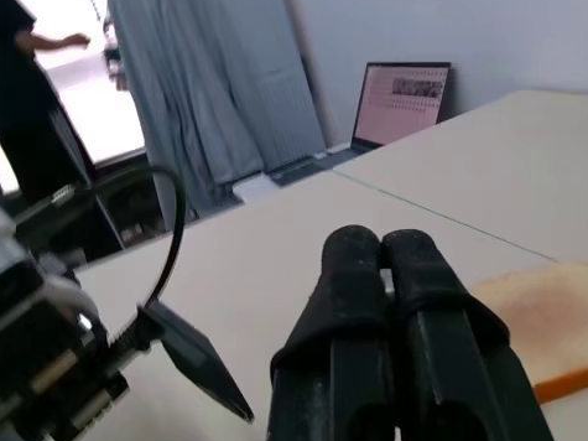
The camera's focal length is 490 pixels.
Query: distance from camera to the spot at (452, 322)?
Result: about 65 millimeters
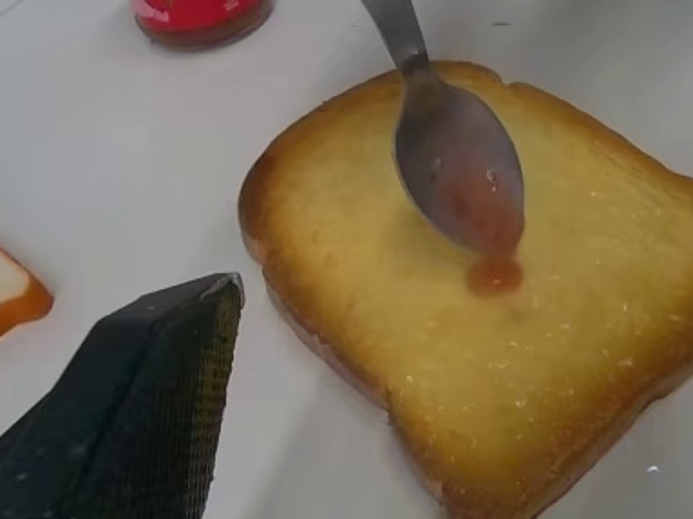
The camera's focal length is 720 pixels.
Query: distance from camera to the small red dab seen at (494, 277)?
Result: about 174 millimeters
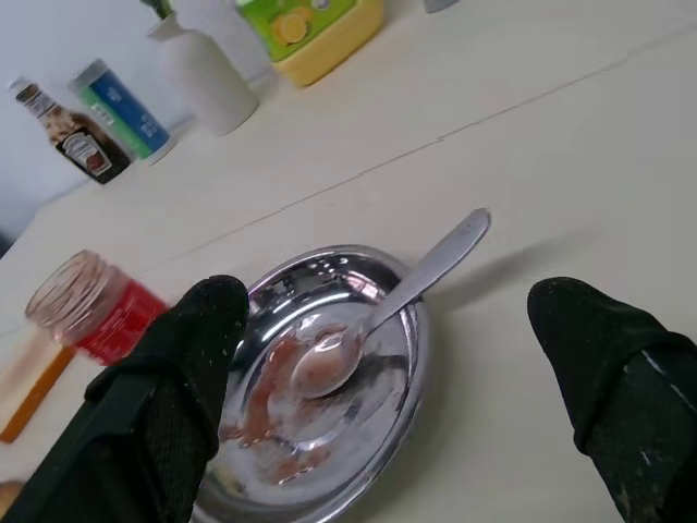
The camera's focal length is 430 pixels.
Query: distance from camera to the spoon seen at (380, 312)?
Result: about 195 millimeters
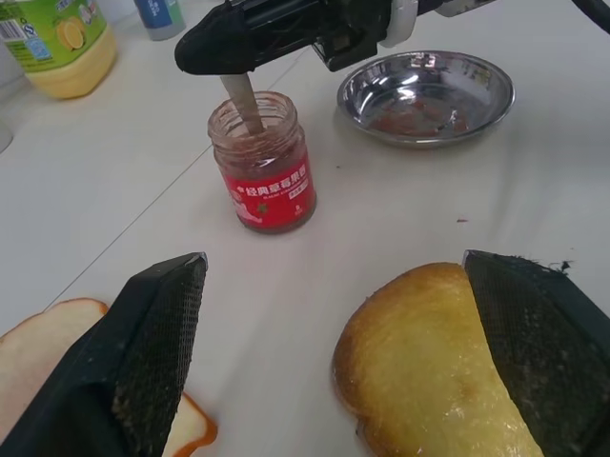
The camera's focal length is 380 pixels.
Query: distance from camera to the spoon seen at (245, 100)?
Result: about 215 millimeters
